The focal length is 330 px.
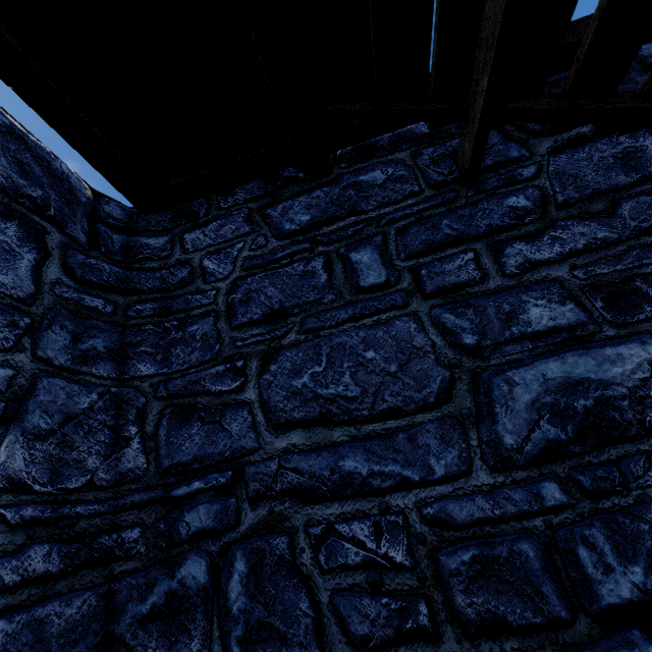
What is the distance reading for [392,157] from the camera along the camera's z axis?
2.75m

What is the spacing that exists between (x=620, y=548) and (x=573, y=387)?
2.49 feet

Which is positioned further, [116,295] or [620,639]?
[116,295]

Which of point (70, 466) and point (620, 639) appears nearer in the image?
point (620, 639)

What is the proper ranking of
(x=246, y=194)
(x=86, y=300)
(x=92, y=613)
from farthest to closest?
(x=246, y=194) → (x=86, y=300) → (x=92, y=613)

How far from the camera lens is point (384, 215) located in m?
2.54

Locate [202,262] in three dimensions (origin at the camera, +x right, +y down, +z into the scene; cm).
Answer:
(-105, -54, 276)

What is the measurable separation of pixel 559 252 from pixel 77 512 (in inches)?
131

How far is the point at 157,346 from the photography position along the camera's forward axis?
249cm

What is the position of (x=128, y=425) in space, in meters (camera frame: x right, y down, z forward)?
(-1.34, 0.67, 2.21)

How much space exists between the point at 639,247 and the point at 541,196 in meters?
0.67

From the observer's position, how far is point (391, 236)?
8.05ft

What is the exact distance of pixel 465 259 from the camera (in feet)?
7.41

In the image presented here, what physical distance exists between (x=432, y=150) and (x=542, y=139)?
80cm

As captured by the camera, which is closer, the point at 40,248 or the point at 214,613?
the point at 214,613

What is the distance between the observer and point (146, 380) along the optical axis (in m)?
2.37

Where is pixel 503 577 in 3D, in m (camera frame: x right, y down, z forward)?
(0.86, 1.22, 1.58)

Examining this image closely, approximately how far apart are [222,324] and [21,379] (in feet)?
3.81

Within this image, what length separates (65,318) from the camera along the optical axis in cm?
218

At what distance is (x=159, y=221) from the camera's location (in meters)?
3.03

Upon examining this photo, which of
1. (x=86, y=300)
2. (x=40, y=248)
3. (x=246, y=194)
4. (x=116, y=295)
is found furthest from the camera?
(x=246, y=194)

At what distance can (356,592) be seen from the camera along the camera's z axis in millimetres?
1681

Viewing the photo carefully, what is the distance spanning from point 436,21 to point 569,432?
238 cm
